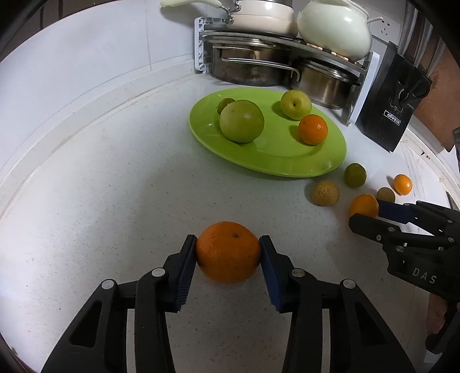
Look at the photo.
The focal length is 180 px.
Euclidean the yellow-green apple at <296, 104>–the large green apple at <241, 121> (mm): 114
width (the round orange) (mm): 39
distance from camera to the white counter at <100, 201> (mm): 152
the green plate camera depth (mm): 168
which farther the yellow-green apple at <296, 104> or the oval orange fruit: yellow-green apple
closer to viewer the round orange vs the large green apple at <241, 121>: round orange
